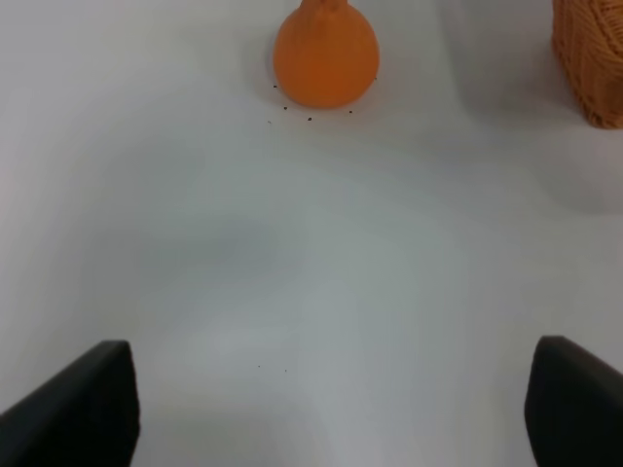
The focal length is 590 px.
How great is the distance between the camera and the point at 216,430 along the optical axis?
1.149 ft

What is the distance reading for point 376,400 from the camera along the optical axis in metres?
0.36

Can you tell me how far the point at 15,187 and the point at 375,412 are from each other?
12.22 inches

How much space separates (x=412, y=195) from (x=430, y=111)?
85 mm

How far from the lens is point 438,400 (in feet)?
1.17

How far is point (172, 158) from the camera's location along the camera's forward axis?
457mm

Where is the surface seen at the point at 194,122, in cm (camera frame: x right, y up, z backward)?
(-9.9, 9.3, -47.6)

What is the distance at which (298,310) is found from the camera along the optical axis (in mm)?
389

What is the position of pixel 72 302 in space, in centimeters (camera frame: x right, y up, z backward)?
(-16.2, -4.3, -39.6)

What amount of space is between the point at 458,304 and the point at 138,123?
0.938 ft

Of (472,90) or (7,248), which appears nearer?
(7,248)

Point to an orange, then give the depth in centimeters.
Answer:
[326,60], 43.6 centimeters

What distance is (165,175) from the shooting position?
17.65 inches

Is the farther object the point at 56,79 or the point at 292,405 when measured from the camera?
the point at 56,79

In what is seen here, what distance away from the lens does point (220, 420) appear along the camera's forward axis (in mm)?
353

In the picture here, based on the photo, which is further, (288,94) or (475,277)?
(288,94)

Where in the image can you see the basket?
(593, 58)

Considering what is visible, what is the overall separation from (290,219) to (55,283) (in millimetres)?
165

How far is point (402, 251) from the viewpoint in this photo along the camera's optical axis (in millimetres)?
410
